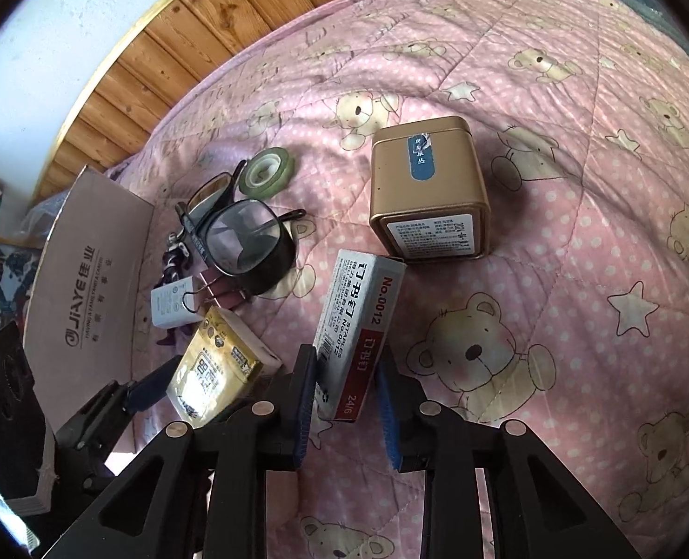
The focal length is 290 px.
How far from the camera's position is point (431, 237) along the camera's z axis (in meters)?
0.115

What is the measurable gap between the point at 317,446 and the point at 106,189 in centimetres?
34.7

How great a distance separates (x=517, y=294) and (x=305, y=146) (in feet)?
0.604

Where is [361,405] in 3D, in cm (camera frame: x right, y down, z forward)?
(0.7, 5.2, 11.0)

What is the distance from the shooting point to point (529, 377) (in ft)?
0.321

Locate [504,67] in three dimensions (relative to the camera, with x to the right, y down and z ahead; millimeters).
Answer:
(130, -172, 157)

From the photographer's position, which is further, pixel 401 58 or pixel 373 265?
pixel 401 58

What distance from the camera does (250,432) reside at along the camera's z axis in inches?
2.61

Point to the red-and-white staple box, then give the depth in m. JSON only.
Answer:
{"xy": [357, 329], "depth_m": 0.101}

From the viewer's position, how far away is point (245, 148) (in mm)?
250

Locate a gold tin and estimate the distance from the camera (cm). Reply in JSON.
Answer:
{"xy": [430, 190], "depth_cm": 10.0}

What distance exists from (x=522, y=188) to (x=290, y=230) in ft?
0.463

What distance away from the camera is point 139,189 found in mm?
383

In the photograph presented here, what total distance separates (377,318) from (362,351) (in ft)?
0.044

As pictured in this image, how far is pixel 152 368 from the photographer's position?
0.208 m

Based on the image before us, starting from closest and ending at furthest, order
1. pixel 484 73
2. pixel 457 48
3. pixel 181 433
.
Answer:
pixel 181 433, pixel 484 73, pixel 457 48

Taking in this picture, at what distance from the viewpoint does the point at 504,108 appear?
145mm

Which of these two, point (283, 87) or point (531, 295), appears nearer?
point (531, 295)

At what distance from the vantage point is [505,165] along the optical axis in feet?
0.403
